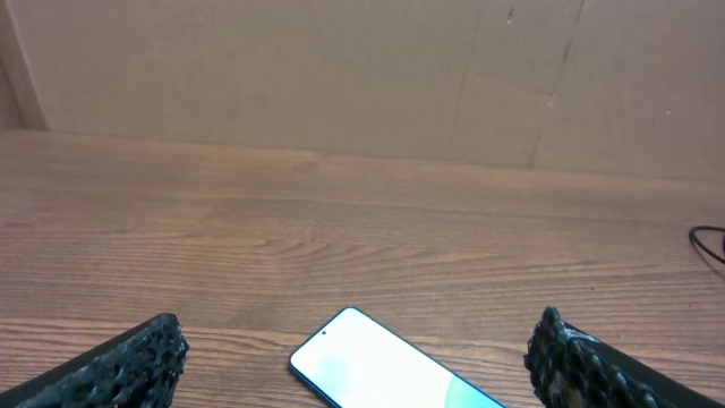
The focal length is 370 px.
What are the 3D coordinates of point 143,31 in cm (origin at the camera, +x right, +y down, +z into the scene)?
(-32.0, -25.2, 52.9)

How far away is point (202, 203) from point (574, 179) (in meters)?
0.570

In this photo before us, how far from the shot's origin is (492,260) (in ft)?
1.307

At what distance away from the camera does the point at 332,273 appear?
0.360m

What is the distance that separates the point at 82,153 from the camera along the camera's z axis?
1.784 feet

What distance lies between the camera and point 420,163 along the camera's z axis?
60.9cm

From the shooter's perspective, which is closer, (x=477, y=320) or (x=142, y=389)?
(x=142, y=389)

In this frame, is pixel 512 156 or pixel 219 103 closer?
pixel 219 103

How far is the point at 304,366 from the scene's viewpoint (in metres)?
0.263

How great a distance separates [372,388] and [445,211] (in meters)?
0.275

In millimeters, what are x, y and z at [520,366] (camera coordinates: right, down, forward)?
(122, 126, 284)

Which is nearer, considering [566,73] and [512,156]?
[566,73]

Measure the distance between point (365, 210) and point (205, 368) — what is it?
259mm

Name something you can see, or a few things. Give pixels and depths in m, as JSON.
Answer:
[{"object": "phone", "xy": [380, 368], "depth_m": 0.266}]

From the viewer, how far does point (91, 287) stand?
0.320 meters

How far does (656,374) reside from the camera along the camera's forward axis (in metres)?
0.065

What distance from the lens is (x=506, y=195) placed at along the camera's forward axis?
53.2cm

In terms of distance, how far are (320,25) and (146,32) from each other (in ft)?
0.829
